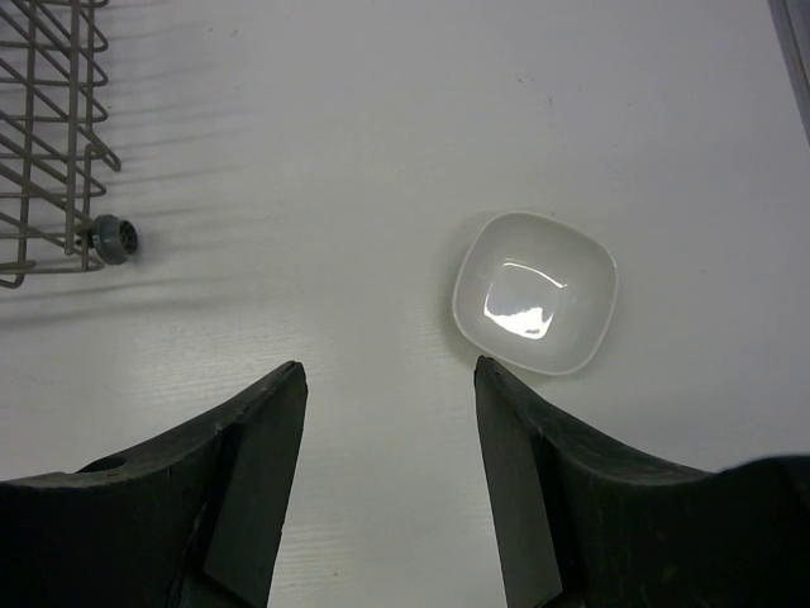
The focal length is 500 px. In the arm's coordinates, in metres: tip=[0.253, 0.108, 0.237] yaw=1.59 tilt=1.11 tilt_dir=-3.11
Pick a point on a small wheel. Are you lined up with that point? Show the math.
Small wheel: at (114, 237)
Spot straight below the gripper: (405, 406)
Offset right in the image ≈ -0.197 m
Offset up in the image ≈ 0.112 m
Image right, in the arm's axes = (cos(yaw), sin(yaw)) = (cos(1.59), sin(1.59)) = (-0.019, 1.000)
Image up, in the arm's axes = (-sin(yaw), cos(yaw)) = (-1.000, -0.019)
Move = offset right · image right + offset up · image up = -0.197 · (-0.019, 1.000) + 0.112 · (-1.000, -0.019) = (-0.108, -0.199) m
Goal = tip + move = (0.253, 0.108) + (-0.108, -0.199) = (0.145, -0.091) m
Length of the move = √((-0.108)² + (-0.199)²) = 0.226 m
Lined up (within 0.02 m)? 0.226 ≥ 0.02, so no
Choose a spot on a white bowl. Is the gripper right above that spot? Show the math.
White bowl: at (535, 285)
Spot straight below the gripper: (405, 406)
Offset right in the image ≈ 0.099 m
Offset up in the image ≈ 0.088 m
Image right, in the arm's axes = (cos(yaw), sin(yaw)) = (cos(1.59), sin(1.59)) = (-0.019, 1.000)
Image up, in the arm's axes = (-sin(yaw), cos(yaw)) = (-1.000, -0.019)
Move = offset right · image right + offset up · image up = 0.099 · (-0.019, 1.000) + 0.088 · (-1.000, -0.019) = (-0.090, 0.097) m
Goal = tip + move = (0.253, 0.108) + (-0.090, 0.097) = (0.163, 0.205) m
Length of the move = √((-0.090)² + 0.097²) = 0.132 m
Lined up (within 0.02 m)? 0.132 ≥ 0.02, so no
